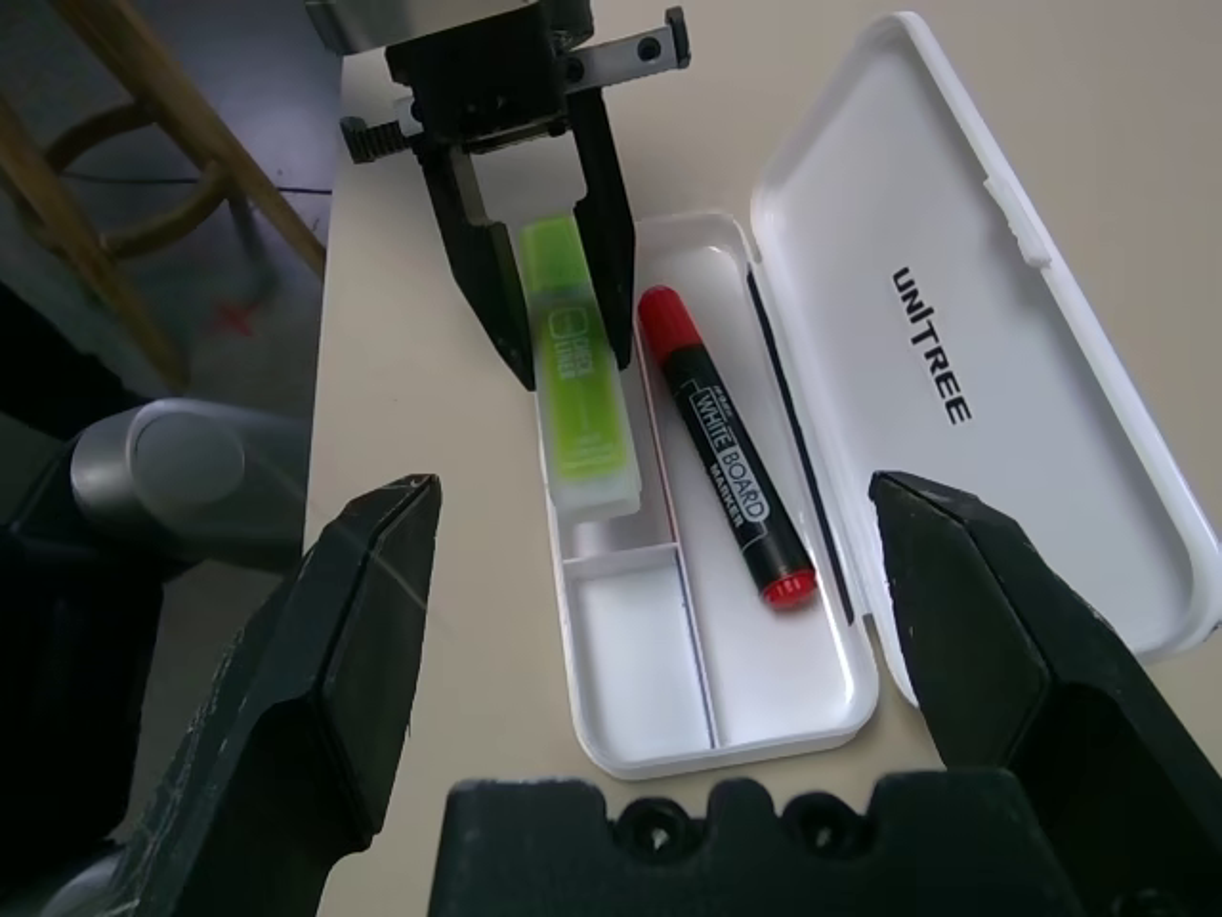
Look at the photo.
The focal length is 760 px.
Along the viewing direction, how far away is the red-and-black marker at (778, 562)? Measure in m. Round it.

That's 0.22 m.

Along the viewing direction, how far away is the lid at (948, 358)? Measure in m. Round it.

That's 0.21 m.

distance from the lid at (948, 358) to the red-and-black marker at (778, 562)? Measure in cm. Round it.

Looks like 7 cm.

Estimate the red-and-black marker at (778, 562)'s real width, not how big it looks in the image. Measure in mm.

Close to 17 mm.

